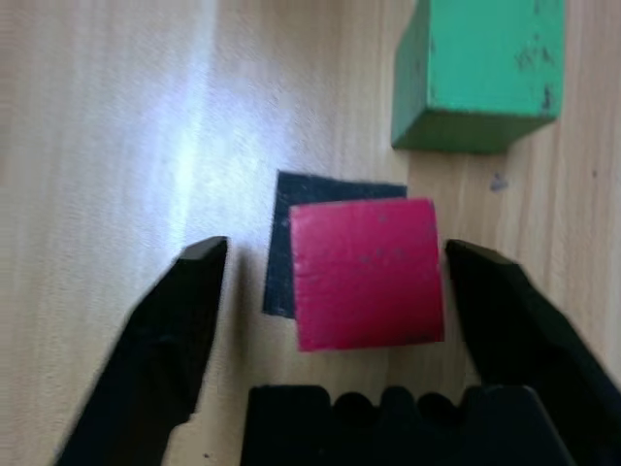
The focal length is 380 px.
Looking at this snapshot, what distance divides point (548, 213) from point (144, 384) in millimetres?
150

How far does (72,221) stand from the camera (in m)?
0.142

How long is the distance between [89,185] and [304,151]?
82 millimetres

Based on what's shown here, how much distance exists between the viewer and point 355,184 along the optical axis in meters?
0.145

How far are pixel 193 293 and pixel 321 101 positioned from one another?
3.58 inches

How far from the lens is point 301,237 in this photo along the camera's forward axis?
107 mm

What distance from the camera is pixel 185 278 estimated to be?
3.84 inches

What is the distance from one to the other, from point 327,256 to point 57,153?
11.3 cm

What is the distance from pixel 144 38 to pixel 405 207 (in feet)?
0.396

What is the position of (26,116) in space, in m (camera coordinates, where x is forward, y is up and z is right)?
(0.144, 0.045, -0.107)

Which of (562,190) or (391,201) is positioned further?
(562,190)

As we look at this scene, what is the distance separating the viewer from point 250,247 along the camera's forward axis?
5.63 inches

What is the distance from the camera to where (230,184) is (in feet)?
0.475

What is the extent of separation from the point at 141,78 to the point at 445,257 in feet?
0.442

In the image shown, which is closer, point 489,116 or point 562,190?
point 489,116

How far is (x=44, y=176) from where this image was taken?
143mm

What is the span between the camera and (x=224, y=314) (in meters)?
0.141

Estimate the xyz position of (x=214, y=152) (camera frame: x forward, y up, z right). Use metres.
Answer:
(0.145, 0.030, -0.035)

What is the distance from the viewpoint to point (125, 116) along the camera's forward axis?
0.477ft

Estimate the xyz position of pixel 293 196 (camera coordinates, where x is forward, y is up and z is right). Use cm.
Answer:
(14.4, 1.4, -0.5)
